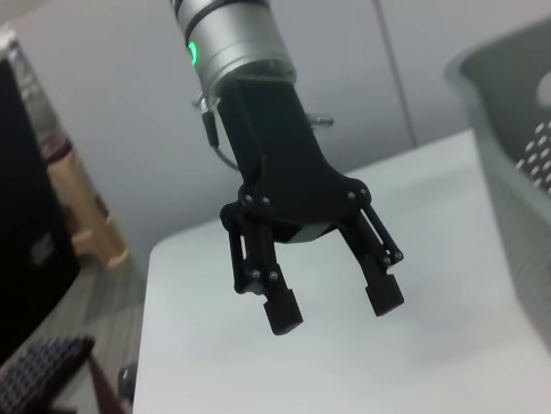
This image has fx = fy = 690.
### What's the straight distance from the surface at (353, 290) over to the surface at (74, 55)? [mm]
Approx. 419 mm

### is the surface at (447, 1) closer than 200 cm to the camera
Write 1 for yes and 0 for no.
1

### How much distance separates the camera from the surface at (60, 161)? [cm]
Approx. 226.8 cm

